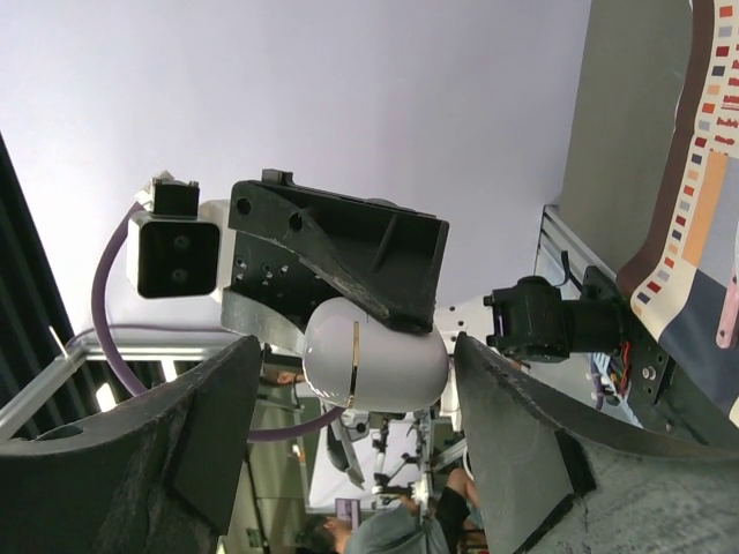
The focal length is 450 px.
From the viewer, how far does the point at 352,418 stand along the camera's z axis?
1.000 meters

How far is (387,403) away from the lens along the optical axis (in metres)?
0.132

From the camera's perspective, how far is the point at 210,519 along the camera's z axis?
9.8 centimetres

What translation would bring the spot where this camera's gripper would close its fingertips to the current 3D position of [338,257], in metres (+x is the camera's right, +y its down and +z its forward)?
(-0.008, -0.029, 0.019)

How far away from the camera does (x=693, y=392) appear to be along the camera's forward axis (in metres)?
0.398

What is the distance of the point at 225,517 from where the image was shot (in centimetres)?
10.9

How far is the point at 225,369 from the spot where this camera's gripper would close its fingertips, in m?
0.050

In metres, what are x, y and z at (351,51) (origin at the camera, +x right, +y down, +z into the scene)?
(-0.026, -0.341, 0.668)

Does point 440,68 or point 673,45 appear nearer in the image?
point 673,45

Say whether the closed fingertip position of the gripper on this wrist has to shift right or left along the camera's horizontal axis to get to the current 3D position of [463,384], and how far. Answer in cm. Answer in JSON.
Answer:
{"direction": "right", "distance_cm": 3.1}

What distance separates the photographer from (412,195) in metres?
0.768

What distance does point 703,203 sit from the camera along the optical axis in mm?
385

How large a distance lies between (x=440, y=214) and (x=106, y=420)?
0.737 m

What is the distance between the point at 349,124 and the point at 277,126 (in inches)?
4.50

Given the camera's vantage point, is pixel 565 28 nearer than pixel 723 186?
No

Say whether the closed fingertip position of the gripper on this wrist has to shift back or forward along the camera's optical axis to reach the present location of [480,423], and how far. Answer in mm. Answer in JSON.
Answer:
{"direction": "back", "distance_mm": 35}

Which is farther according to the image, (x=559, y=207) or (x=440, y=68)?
(x=559, y=207)

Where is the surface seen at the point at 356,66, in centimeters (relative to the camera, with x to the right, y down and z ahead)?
(-2.0, -32.3, 67.8)

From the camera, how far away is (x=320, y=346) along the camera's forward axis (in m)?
0.133

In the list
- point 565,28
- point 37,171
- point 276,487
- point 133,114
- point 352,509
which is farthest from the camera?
point 276,487

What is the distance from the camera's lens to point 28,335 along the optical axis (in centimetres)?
191.0

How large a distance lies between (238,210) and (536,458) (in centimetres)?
17.1

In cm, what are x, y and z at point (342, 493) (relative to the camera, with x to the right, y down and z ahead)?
(-20.4, 161.8, 342.4)

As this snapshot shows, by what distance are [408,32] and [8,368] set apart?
2063mm

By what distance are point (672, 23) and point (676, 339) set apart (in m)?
0.298

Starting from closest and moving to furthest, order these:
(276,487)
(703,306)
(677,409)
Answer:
(703,306) < (677,409) < (276,487)

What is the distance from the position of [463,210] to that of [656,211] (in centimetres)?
35.2
